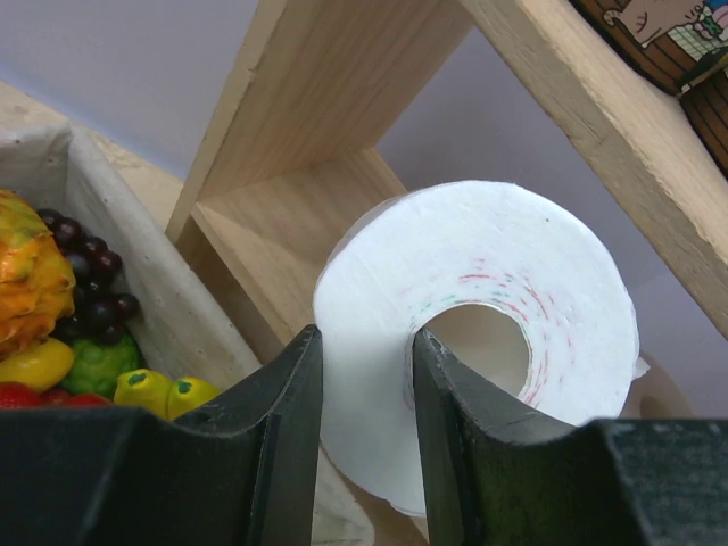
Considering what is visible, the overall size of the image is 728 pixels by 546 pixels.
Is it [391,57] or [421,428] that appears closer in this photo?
[421,428]

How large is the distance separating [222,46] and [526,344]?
427 millimetres

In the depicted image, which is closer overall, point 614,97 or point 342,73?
point 614,97

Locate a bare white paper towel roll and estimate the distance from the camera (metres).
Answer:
(501, 262), 0.135 metres

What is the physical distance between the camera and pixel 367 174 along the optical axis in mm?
408

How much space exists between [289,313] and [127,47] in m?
0.357

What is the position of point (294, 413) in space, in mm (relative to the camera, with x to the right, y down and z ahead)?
(-16, 27, 90)

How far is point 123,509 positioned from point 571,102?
0.500ft

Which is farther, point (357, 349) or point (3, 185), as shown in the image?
point (3, 185)

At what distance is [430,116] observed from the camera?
47.4 cm

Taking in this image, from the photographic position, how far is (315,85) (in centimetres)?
26.2

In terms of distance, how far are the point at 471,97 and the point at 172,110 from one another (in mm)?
326

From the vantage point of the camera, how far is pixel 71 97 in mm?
500

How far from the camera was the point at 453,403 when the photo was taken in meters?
0.082

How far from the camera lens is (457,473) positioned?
70 mm

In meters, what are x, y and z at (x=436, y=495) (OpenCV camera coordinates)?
(0.013, 0.045, 0.093)

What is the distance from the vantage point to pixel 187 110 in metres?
0.490

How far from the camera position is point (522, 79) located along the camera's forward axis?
0.146 meters
